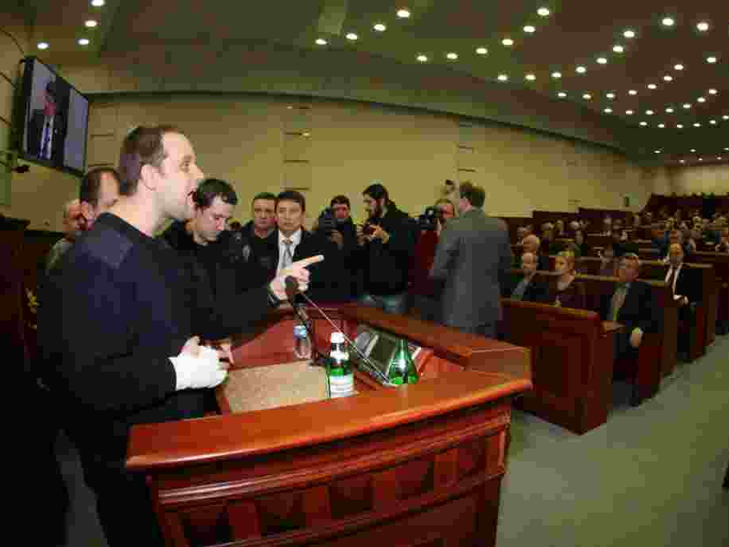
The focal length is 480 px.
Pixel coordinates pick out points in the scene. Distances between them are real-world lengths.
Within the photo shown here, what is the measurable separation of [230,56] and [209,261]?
6755mm

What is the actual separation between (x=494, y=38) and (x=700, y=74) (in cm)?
530

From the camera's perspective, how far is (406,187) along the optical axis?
10.2m

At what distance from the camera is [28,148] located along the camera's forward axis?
5824 millimetres

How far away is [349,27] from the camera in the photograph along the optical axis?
747 cm

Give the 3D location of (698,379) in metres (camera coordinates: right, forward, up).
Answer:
(2.92, 4.07, -0.92)

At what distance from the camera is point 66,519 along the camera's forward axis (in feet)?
7.69

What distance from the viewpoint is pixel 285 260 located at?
2.89 meters

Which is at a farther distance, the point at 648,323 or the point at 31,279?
the point at 31,279

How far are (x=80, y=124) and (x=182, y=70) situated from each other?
1781mm

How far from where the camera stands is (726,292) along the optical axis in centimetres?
540

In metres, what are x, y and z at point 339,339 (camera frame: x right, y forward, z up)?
(-0.07, 1.39, -0.19)

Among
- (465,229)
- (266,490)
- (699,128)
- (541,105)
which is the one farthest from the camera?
(699,128)

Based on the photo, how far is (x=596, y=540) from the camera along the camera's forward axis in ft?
6.79

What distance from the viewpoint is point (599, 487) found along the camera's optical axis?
2.50 meters

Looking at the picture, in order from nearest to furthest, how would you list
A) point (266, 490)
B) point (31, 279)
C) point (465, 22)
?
1. point (266, 490)
2. point (31, 279)
3. point (465, 22)

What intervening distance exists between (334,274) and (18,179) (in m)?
6.12

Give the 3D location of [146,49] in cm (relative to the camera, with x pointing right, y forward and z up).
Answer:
(-342, 768, 353)

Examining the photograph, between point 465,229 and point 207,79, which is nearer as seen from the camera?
point 465,229

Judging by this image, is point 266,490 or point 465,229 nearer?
point 266,490

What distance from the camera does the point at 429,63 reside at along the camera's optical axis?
9.06 metres

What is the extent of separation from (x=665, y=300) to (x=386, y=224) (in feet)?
7.62

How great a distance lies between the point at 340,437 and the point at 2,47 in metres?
7.15
